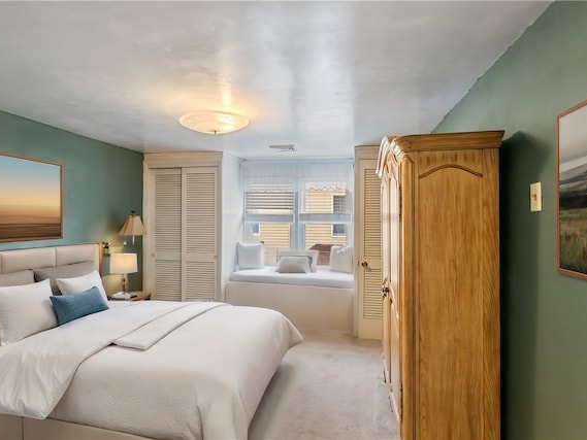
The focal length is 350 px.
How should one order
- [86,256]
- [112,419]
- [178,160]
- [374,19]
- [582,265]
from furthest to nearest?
[178,160] → [86,256] → [112,419] → [374,19] → [582,265]

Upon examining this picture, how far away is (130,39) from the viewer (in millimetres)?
1674

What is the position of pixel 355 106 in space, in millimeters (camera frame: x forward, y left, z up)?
(2704, -482, 886)

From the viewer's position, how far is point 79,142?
12.1ft

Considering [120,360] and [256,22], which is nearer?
[256,22]

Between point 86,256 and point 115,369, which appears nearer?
point 115,369

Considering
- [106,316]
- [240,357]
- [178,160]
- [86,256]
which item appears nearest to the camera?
[240,357]

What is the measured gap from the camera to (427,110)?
2.81 metres

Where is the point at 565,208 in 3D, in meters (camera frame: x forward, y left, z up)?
(1.27, -0.99, 0.04)

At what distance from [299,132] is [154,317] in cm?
221

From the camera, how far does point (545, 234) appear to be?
4.68 feet

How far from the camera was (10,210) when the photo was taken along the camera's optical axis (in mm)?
2903

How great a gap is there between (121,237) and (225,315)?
7.09 feet

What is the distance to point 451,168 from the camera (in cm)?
177

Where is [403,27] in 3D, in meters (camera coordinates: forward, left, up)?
(1.57, -0.50, 0.87)

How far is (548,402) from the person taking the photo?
55.3 inches

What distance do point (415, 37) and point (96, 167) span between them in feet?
11.9

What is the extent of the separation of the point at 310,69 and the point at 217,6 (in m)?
0.72

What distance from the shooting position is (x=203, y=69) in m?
2.02

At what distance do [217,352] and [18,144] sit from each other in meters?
2.56

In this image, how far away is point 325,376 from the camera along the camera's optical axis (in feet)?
10.5

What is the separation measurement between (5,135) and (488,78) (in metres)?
3.66

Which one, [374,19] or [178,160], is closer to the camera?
[374,19]
